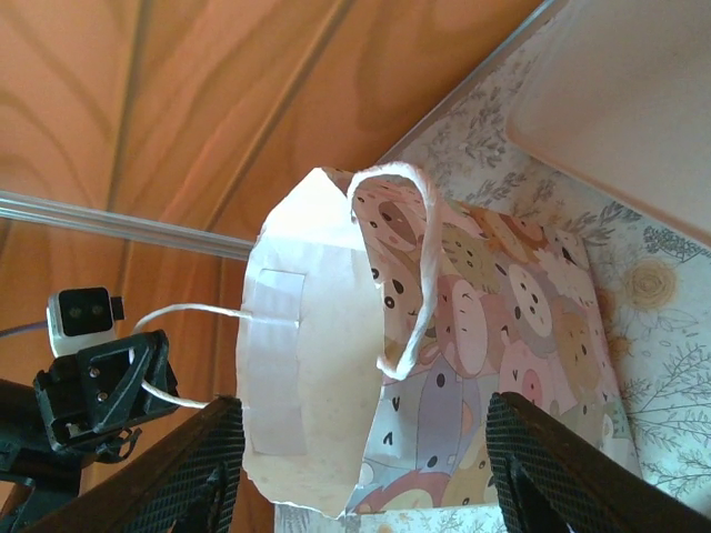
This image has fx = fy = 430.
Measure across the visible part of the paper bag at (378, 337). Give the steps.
Real span ≈ 28.2 cm
Edges: (236, 349), (599, 320)
Span in pixels = √((599 - 236)² + (349 - 320)²) = 364 px
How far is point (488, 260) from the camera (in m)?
0.265
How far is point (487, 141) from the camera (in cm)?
51.9
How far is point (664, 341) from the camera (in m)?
0.321
